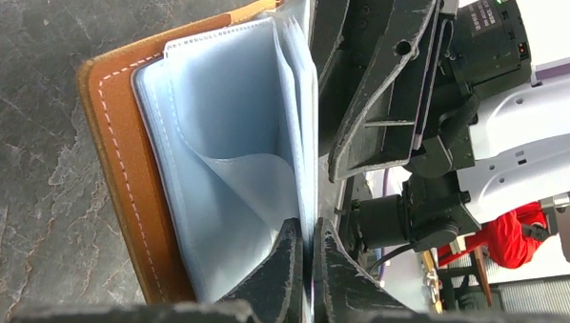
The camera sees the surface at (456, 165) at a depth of 36 cm.
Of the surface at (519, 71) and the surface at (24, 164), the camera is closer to the surface at (24, 164).
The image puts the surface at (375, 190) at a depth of 65 cm.
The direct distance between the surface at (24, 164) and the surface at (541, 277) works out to 461 cm.
